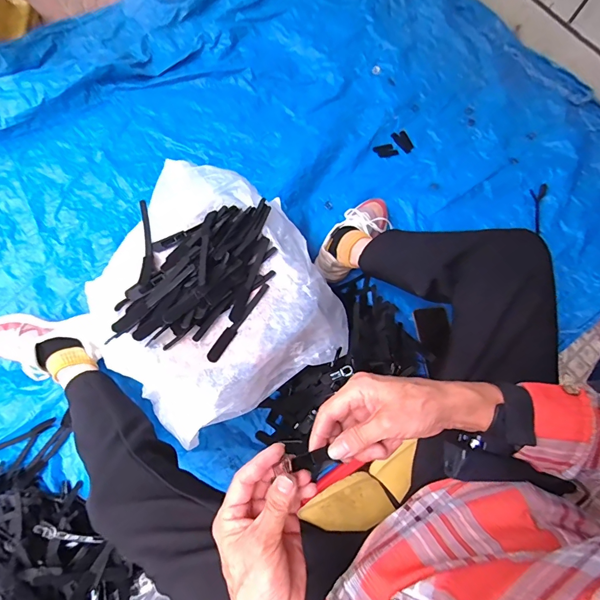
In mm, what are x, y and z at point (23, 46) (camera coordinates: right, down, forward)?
(-733, -672, 1001)

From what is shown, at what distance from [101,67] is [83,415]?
855mm

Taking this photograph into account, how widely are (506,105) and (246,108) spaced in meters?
0.759

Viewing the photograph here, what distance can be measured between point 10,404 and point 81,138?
0.657m

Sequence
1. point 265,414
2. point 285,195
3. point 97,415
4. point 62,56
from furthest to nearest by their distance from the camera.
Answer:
point 62,56, point 285,195, point 265,414, point 97,415

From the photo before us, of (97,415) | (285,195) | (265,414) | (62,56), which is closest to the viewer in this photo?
(97,415)

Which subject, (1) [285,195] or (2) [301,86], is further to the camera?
(2) [301,86]

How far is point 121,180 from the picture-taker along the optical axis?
3.033ft

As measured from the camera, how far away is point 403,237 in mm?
678

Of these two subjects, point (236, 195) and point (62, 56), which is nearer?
point (236, 195)

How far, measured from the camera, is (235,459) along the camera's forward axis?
0.749 metres

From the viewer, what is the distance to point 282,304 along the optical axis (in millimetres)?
585

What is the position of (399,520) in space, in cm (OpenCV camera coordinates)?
(10.3, 22.8, 39.1)

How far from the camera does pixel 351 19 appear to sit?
43.89 inches

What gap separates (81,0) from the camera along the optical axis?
1142mm

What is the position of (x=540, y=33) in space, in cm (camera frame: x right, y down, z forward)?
(69.5, -77.3, 109.4)

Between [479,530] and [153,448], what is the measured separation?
42.9 cm

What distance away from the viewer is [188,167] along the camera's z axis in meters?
0.683

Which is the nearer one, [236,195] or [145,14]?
[236,195]

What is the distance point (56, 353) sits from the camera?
0.694 meters

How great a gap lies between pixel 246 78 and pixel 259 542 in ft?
3.614

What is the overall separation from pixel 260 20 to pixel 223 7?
11.1 centimetres

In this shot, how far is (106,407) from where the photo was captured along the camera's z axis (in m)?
0.596
